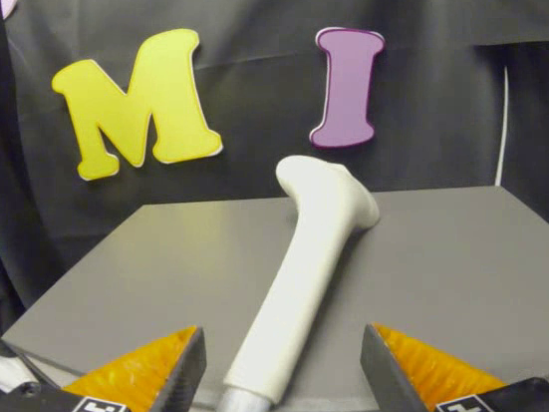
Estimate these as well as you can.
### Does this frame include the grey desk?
yep

